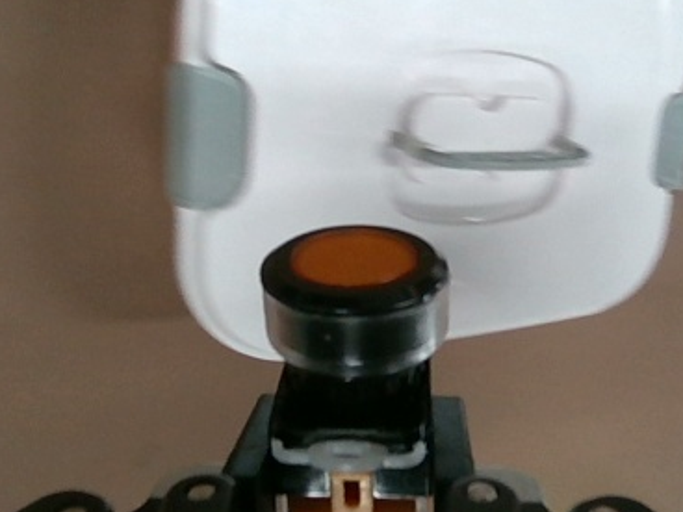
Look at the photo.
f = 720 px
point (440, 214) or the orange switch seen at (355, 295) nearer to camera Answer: the orange switch seen at (355, 295)
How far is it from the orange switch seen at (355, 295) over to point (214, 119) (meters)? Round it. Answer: 0.22 m
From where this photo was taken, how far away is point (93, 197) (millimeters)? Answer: 466 mm
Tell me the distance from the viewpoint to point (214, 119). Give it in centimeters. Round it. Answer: 33 cm
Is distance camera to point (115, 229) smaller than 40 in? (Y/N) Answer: Y
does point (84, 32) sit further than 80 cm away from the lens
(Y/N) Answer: N
